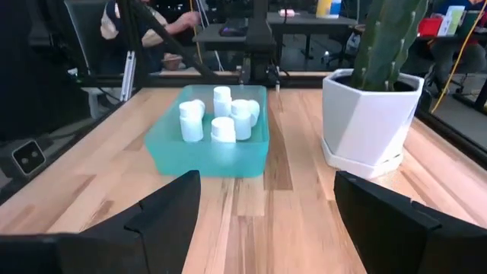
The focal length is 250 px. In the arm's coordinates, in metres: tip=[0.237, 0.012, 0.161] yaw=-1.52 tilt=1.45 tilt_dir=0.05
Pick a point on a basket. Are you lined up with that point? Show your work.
Basket: at (209, 155)
Where the gripper would land, going straight down: below the image
Offset right in the image ≈ -0.070 m
Offset up in the image ≈ 0.220 m
Image right, in the arm's axes = (cos(yaw), sin(yaw)) = (cos(-1.52), sin(-1.52)) = (0.051, -0.999)
Image up, in the arm's axes = (-sin(yaw), cos(yaw)) = (0.999, 0.051)
Move = offset right × image right + offset up × image up = -0.070 × (0.051, -0.999) + 0.220 × (0.999, 0.051) = (0.216, 0.081) m
New position = tip + move = (0.237, 0.012) + (0.216, 0.081) = (0.453, 0.093) m
Distance to move = √(0.216² + 0.081²) = 0.231 m
Lined up (within 0.02 m)? 0.231 ≥ 0.02, so no
